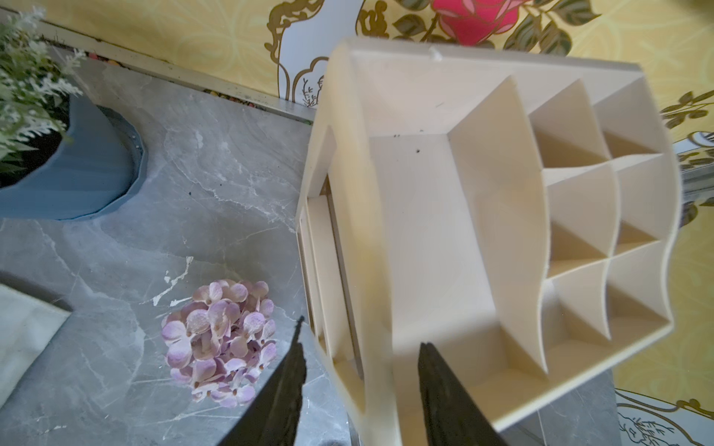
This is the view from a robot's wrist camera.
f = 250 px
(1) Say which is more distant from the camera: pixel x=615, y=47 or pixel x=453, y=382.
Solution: I think pixel x=615, y=47.
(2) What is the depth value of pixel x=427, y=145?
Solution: Approximately 162 mm.
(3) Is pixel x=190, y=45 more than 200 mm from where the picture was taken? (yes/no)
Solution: Yes.
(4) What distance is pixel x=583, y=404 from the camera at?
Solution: Roughly 430 mm from the viewpoint.
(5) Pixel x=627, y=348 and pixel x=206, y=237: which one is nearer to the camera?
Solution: Pixel x=627, y=348 is the nearer one.
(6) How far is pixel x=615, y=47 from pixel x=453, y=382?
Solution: Looks like 385 mm.
